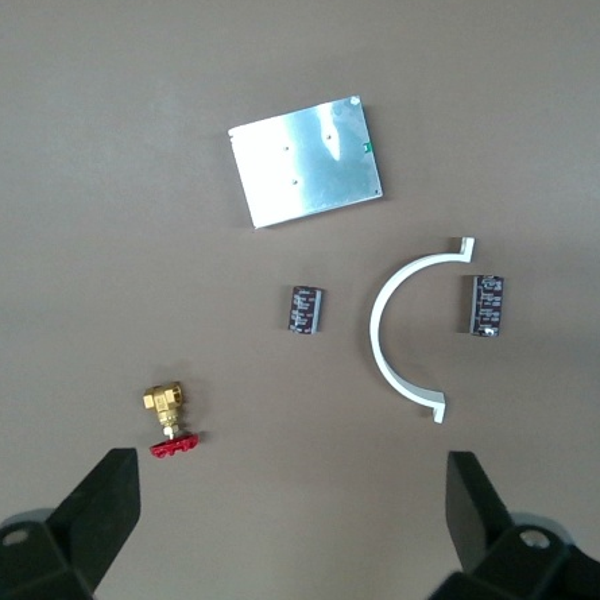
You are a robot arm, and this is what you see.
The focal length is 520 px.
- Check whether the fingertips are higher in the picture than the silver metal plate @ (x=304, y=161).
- no
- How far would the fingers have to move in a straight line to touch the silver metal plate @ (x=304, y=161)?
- 0.385 m
